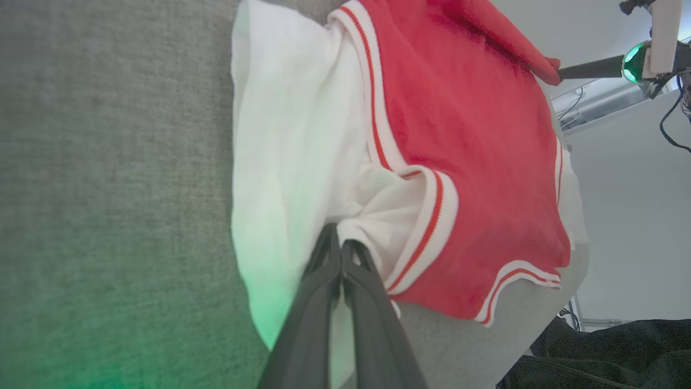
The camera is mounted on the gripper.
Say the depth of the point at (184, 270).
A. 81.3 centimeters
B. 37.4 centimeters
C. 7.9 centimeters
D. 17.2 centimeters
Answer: C
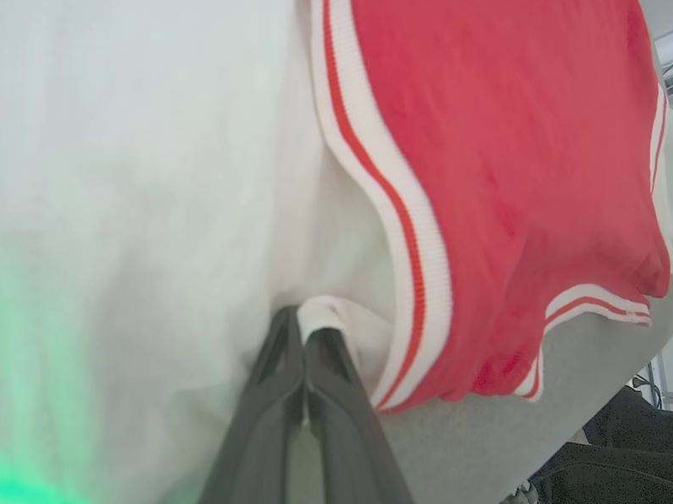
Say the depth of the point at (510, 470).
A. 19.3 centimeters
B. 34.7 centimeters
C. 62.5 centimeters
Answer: A
